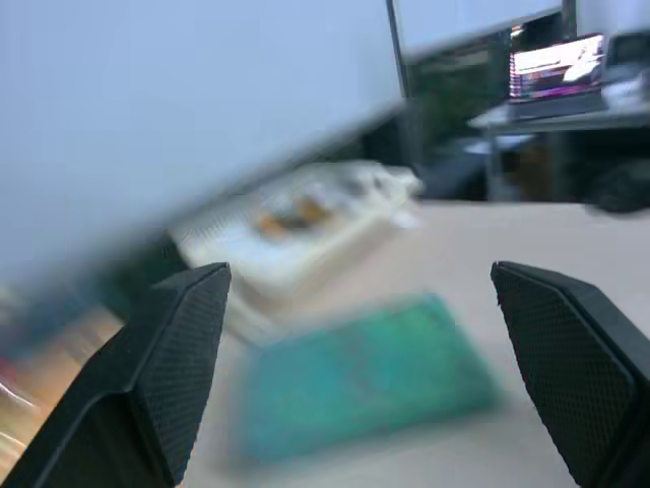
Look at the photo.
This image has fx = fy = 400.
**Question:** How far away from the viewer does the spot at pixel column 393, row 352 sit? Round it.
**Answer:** approximately 0.42 m

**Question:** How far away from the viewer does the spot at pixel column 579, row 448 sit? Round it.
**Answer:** approximately 0.07 m

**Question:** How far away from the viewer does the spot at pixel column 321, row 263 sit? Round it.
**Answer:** approximately 0.60 m

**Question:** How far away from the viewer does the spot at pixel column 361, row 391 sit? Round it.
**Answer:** approximately 0.38 m

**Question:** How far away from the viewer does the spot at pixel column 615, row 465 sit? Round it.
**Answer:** approximately 0.06 m

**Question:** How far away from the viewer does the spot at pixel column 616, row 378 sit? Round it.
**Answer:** approximately 0.06 m

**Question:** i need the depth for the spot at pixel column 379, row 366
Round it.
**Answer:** approximately 0.41 m

